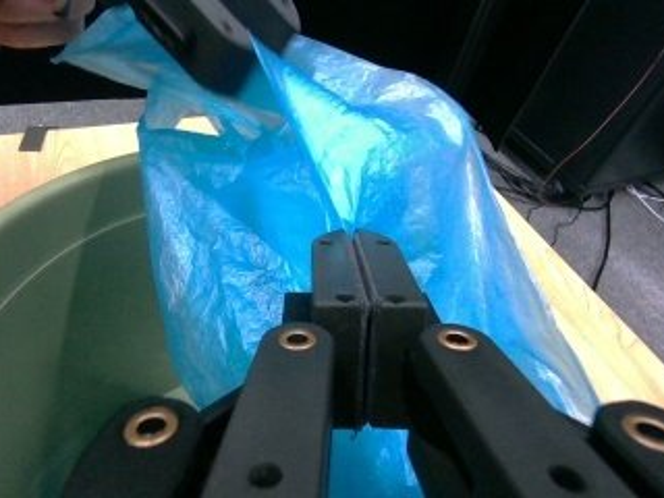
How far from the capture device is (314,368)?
0.215 ft

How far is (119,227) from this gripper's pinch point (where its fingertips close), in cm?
13.8

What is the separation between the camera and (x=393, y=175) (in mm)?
144

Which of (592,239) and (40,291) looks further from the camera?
(592,239)

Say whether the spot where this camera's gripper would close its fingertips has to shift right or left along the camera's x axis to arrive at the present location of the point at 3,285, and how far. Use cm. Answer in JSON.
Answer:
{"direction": "left", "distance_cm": 12.7}

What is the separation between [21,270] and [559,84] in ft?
5.080

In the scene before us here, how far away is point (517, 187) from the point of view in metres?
1.614

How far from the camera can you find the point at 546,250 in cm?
52.2

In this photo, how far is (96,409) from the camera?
24.1cm

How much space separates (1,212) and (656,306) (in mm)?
1667

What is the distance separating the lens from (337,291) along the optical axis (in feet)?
0.275

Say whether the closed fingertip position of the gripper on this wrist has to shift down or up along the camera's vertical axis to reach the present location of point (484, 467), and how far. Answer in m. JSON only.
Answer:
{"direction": "down", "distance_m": 0.019}

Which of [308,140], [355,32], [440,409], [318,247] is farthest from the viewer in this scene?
[355,32]

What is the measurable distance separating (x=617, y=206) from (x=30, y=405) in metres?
1.949

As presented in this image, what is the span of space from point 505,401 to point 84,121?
1.374m

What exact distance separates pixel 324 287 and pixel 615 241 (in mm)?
1774

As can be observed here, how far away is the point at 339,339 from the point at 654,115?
1630 mm

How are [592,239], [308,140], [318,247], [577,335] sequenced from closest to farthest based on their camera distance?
[318,247] → [308,140] → [577,335] → [592,239]

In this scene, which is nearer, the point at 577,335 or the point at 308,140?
the point at 308,140

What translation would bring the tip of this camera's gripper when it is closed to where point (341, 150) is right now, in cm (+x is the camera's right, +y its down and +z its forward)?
(0.1, -3.7, 2.8)

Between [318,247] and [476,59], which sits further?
[476,59]

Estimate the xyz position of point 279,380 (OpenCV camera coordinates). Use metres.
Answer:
(-0.007, 0.018, 0.062)

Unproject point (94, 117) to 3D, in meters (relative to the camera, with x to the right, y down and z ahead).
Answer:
(-0.660, -0.366, 1.209)

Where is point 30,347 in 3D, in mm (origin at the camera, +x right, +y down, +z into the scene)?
(-129, 42, 184)

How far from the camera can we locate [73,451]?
0.745 ft

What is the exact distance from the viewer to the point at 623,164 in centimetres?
153.0

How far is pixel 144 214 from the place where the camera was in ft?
0.693
